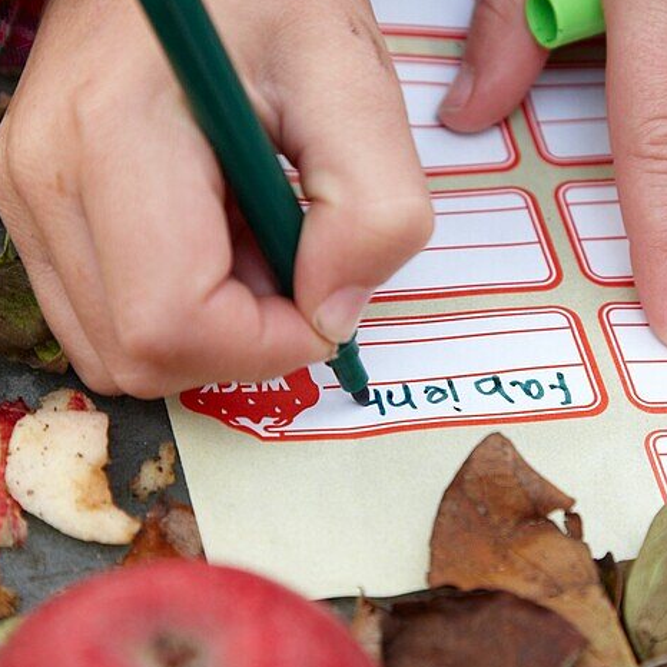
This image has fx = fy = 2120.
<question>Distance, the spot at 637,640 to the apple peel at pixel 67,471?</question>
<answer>About 9.0 cm.</answer>
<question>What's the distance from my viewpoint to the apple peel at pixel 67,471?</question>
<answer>About 32.3 cm.</answer>
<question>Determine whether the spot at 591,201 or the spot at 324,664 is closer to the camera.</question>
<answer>The spot at 324,664.</answer>
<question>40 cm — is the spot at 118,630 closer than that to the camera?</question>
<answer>Yes.</answer>
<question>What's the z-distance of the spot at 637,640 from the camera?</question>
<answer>About 30.7 cm.</answer>
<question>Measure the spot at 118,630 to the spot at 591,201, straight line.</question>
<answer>About 16.7 cm.</answer>
